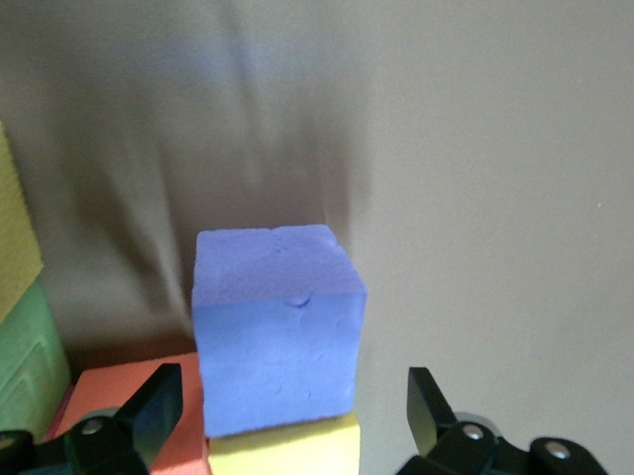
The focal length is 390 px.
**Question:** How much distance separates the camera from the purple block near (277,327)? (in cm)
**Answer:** Roughly 12.5 cm.

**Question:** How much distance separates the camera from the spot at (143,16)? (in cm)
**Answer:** Roughly 12.8 cm.

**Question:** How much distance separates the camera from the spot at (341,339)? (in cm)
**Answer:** Roughly 13.4 cm.

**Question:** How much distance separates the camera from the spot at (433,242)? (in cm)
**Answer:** Roughly 20.0 cm.

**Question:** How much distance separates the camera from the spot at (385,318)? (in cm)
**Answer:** Roughly 21.6 cm.

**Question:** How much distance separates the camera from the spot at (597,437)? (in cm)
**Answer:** Roughly 34.1 cm.

